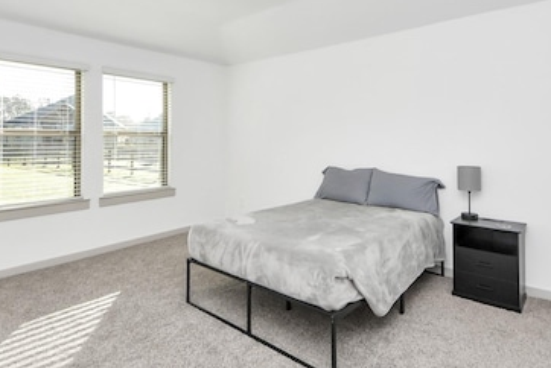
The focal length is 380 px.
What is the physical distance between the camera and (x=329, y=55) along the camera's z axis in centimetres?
445

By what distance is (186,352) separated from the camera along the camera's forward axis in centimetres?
252

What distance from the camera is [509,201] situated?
3363mm

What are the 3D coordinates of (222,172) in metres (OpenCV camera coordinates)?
(-0.81, -0.22, 5.84)

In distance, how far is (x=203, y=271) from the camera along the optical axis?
152 inches

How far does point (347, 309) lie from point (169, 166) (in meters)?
3.48

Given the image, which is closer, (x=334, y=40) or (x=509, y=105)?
(x=509, y=105)

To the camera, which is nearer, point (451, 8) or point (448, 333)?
point (448, 333)

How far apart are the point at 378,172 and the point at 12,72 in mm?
3859

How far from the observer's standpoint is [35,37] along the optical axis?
3.67 meters

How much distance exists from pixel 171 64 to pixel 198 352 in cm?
369

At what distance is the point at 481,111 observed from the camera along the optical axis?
3416mm

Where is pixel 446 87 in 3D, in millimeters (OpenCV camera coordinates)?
(1673, -962, 3597)

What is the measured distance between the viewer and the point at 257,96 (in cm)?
532

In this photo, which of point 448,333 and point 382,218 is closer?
point 448,333

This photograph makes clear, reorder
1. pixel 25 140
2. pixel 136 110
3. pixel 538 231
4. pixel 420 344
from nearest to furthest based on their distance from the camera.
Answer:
pixel 420 344, pixel 538 231, pixel 25 140, pixel 136 110

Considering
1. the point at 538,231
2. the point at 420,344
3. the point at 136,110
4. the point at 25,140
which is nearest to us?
the point at 420,344

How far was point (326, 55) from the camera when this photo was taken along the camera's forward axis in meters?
4.48

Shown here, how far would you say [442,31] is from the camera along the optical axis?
355 centimetres

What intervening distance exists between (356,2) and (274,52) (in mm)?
1570

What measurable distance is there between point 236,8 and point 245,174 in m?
2.43

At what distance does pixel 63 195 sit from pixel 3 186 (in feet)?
1.88

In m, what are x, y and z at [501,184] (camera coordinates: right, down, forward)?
(2.00, -0.02, 3.39)
